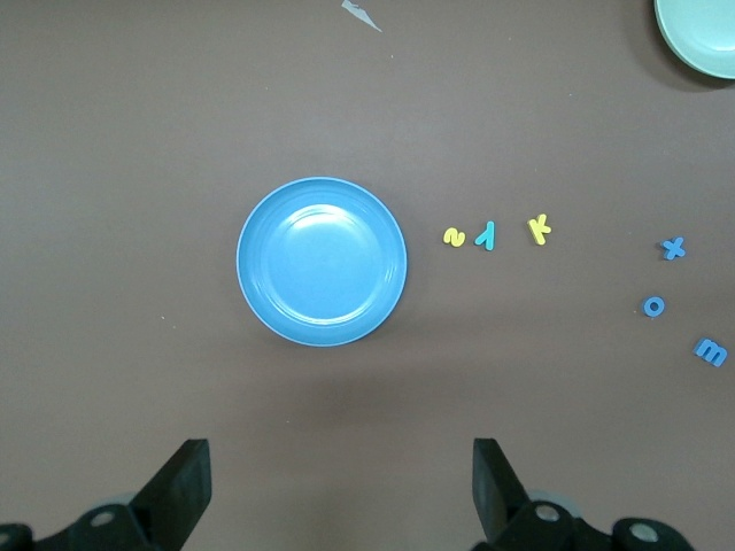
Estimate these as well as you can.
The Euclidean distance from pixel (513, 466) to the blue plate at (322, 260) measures 364 mm.
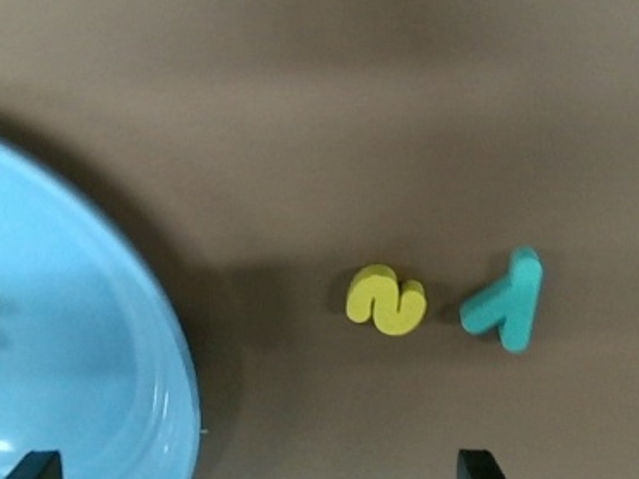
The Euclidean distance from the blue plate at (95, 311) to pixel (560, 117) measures 161 mm.
